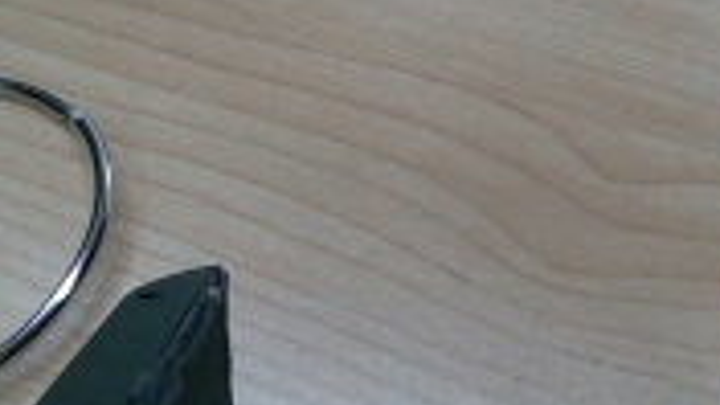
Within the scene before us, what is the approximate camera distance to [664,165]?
18.1 cm

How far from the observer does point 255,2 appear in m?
0.22

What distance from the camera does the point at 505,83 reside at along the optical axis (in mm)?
199

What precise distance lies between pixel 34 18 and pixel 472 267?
0.13 metres

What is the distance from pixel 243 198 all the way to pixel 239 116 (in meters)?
0.02

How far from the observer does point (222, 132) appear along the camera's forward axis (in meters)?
0.20

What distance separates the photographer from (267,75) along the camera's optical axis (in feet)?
0.68

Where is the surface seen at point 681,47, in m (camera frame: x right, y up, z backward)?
(0.073, 0.035, -0.201)

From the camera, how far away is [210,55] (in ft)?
0.70

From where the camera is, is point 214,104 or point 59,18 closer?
point 214,104

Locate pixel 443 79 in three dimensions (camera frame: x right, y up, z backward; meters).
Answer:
(0.019, 0.027, -0.202)

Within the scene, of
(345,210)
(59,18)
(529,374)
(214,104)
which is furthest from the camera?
(59,18)

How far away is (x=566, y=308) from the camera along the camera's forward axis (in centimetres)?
16.2

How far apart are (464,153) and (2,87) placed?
0.352 feet

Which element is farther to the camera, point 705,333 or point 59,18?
point 59,18

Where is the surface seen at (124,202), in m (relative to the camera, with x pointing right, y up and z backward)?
(-0.048, 0.000, -0.188)

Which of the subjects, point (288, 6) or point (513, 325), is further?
point (288, 6)

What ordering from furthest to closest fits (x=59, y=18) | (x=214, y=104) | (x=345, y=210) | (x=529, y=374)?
(x=59, y=18) → (x=214, y=104) → (x=345, y=210) → (x=529, y=374)

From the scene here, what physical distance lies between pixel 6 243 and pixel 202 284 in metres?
0.11

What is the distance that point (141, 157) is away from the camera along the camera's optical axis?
0.641 ft

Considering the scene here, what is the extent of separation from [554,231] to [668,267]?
2.3 centimetres

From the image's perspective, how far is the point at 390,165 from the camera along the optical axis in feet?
0.61

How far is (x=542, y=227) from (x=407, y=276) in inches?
1.13
